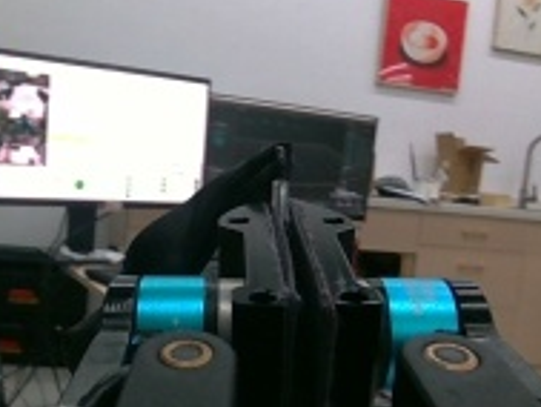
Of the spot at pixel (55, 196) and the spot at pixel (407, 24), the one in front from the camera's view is the spot at pixel (55, 196).
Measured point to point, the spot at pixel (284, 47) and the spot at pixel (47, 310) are 1.72 metres apart.
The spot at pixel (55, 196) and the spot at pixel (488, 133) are 2.73 metres apart.
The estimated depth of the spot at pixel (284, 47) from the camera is 3.17 metres.
